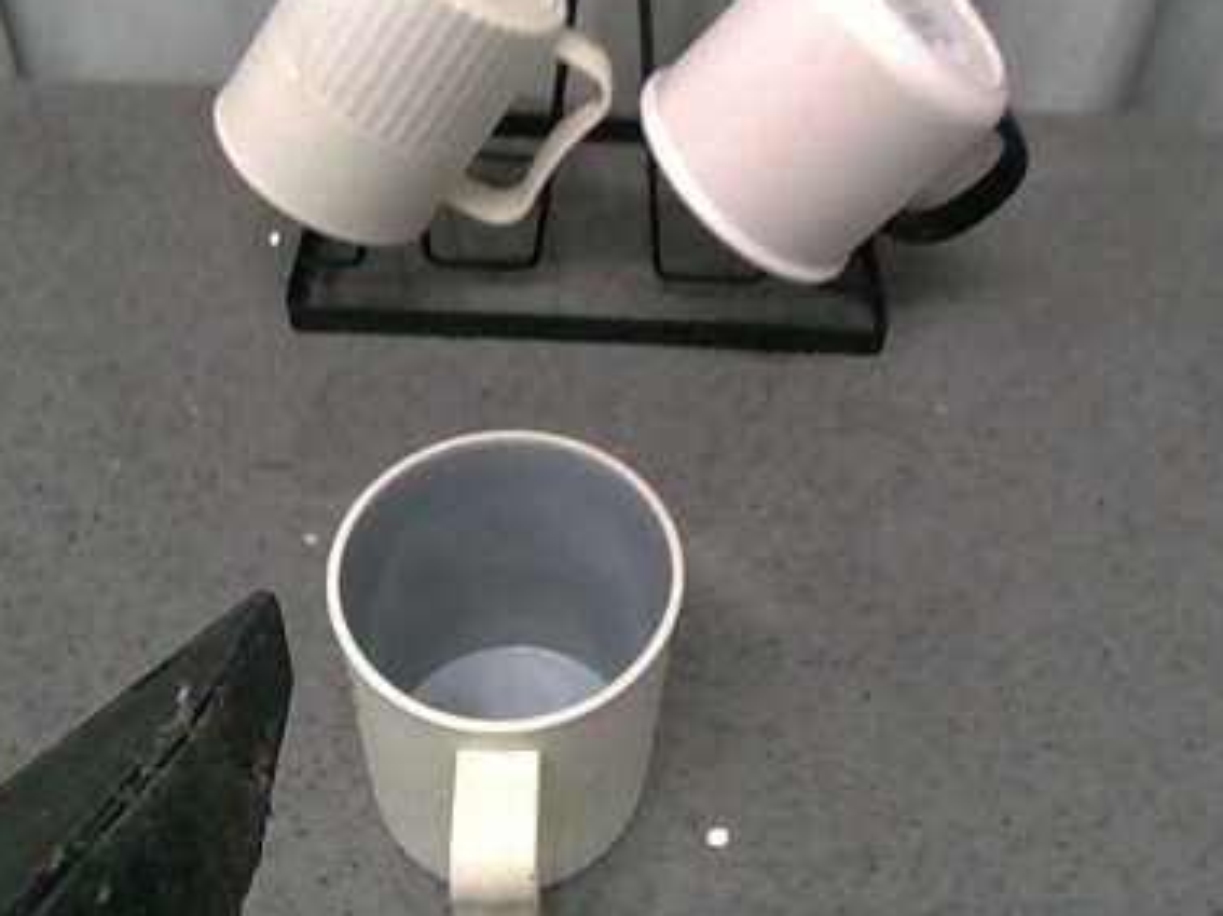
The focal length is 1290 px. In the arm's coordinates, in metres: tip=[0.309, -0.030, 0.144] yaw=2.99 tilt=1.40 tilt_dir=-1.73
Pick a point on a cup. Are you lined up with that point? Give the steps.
Cup: at (506, 568)
Where the gripper would land, going straight down: below the picture
Offset right in the picture: about -0.049 m
Offset up in the picture: about 0.171 m
Picture right, in the arm's axes = (cos(yaw), sin(yaw)) = (cos(2.99), sin(2.99)) = (-0.989, 0.151)
Picture up, in the arm's axes = (-sin(yaw), cos(yaw)) = (-0.151, -0.989)
Move = offset right * picture right + offset up * picture up = -0.049 * (-0.989, 0.151) + 0.171 * (-0.151, -0.989) = (0.023, -0.177) m
Target = tip + move = (0.309, -0.030) + (0.023, -0.177) = (0.332, -0.207) m
Distance to move = sqrt(0.023^2 + (-0.177)^2) = 0.178 m
Lined up (within 0.02 m)? 0.178 >= 0.02, so no
